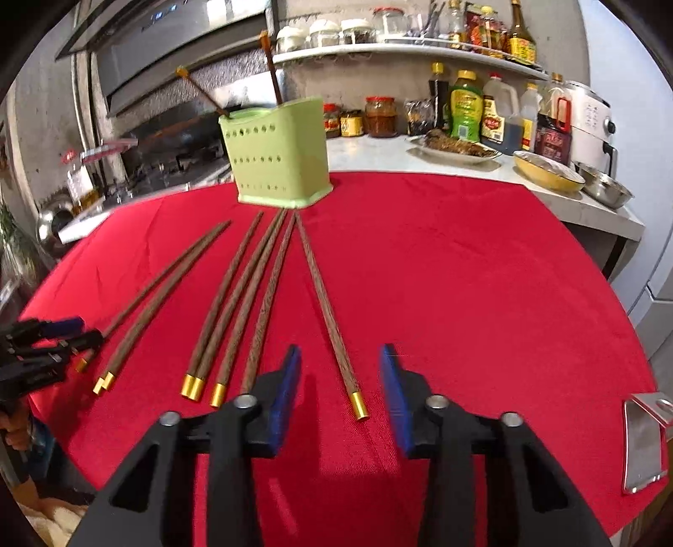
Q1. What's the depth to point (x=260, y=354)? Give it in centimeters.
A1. 16.2

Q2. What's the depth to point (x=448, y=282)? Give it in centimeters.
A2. 19.7

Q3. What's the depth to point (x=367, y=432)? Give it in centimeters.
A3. 12.1

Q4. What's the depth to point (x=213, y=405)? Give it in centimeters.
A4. 13.1

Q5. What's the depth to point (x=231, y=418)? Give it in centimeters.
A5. 6.7

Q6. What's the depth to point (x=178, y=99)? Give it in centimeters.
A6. 65.9

